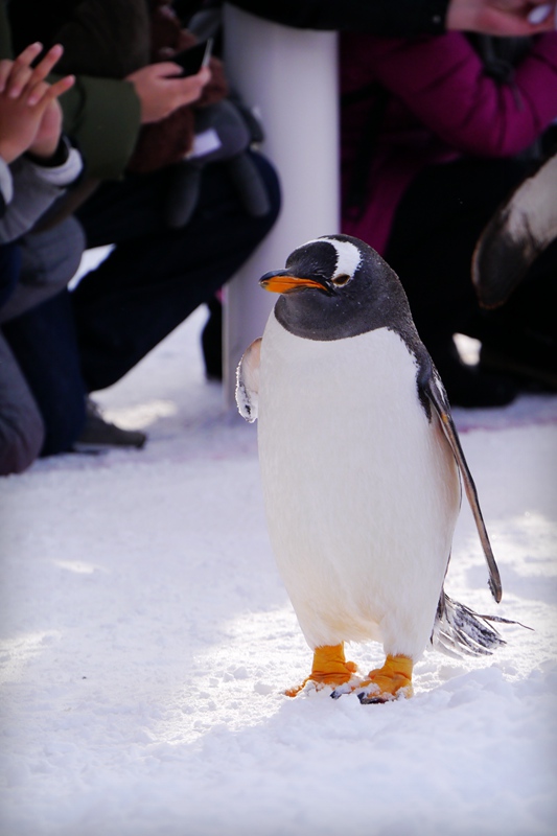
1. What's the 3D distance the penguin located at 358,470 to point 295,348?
0.20 m
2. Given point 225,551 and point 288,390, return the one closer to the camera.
point 288,390
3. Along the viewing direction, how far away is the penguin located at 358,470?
2.39 m
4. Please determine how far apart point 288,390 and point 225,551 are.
0.88 m
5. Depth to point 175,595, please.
2.97 m
